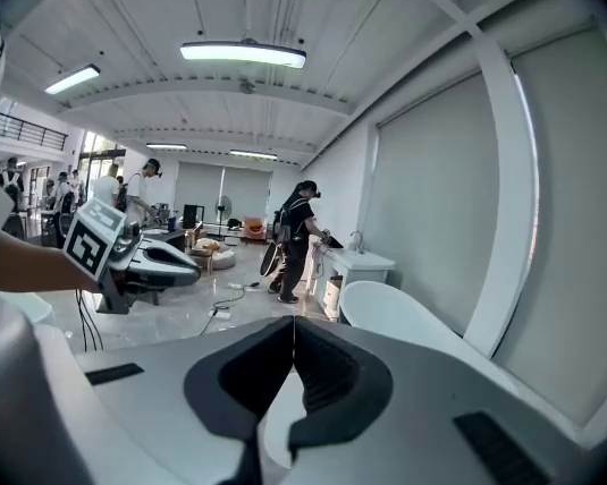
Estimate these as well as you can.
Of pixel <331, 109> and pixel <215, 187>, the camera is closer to pixel <331, 109>.
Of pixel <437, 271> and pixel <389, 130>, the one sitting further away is pixel <389, 130>.
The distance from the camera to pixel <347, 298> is 111cm.
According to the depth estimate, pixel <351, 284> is 123cm from the camera.
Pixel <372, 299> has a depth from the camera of 125cm.
